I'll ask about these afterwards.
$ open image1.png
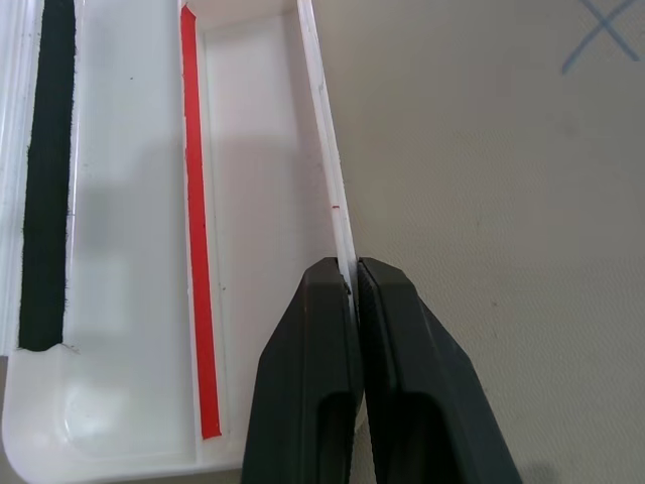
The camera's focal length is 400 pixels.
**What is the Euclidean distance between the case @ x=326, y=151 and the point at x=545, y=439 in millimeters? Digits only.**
88

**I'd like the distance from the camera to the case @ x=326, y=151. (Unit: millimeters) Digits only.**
103

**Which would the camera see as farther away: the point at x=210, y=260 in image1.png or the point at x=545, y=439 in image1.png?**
point at x=210, y=260 in image1.png

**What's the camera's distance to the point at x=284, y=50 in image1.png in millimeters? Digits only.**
134

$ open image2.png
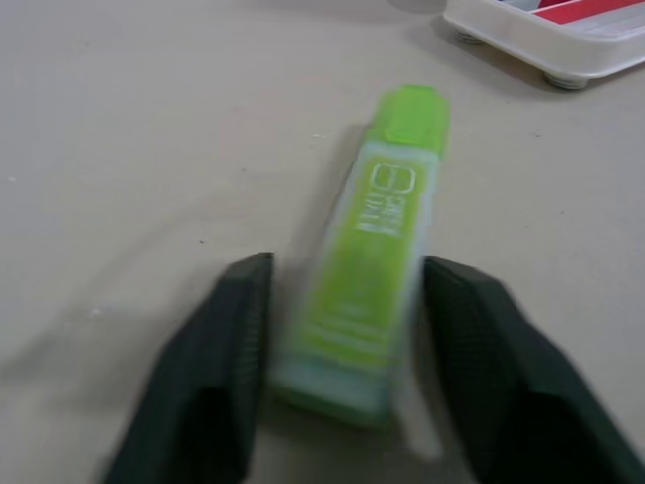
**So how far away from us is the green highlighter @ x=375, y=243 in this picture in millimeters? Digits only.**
97

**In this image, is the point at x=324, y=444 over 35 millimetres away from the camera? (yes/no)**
yes

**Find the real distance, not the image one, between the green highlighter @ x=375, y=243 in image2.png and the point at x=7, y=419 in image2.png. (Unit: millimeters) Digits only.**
90

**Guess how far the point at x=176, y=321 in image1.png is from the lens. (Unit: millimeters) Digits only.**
111

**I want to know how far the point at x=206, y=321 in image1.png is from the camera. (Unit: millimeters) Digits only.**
110

